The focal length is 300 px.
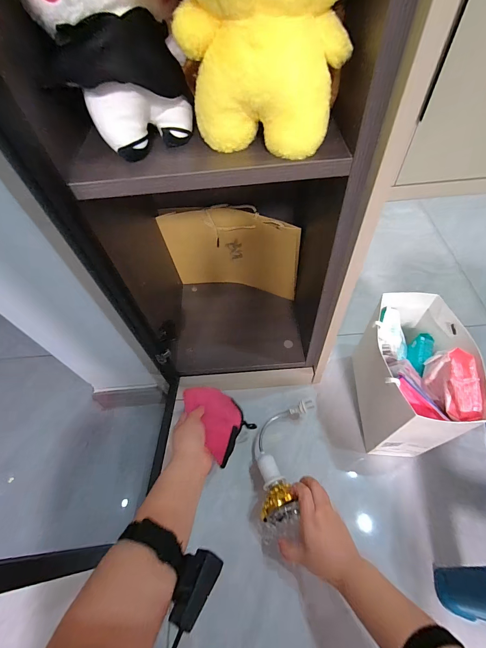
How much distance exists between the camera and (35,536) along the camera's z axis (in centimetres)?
56.5

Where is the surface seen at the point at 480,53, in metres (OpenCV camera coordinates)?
(0.807, -0.921, 1.005)

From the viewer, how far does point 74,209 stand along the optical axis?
0.311 metres

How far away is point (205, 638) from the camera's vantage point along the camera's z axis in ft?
1.563

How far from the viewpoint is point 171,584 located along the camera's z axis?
306mm

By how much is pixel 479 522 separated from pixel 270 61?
0.757m

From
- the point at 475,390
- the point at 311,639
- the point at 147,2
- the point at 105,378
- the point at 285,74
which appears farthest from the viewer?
the point at 105,378

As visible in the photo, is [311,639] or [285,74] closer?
[285,74]

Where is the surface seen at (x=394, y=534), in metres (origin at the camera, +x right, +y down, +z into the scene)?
(0.269, 0.374, 0.524)

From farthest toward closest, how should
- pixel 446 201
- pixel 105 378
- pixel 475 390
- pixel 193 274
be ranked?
pixel 446 201 > pixel 193 274 > pixel 105 378 > pixel 475 390

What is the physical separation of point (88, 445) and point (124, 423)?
8.3 cm

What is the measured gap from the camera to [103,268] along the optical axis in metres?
0.372

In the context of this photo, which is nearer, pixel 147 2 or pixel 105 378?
pixel 147 2

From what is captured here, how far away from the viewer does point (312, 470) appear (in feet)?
1.927

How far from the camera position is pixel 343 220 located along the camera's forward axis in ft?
1.146

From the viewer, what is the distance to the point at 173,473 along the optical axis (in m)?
0.387

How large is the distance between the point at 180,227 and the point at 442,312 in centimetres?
53.2

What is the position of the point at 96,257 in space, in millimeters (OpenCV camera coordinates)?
(-177, -80, 357)

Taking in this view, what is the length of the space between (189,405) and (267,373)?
0.753 ft

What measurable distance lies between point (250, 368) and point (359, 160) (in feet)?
1.604

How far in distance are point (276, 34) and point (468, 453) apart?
0.731 metres

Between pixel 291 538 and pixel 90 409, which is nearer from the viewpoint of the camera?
pixel 291 538

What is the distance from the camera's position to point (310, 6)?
0.700 feet
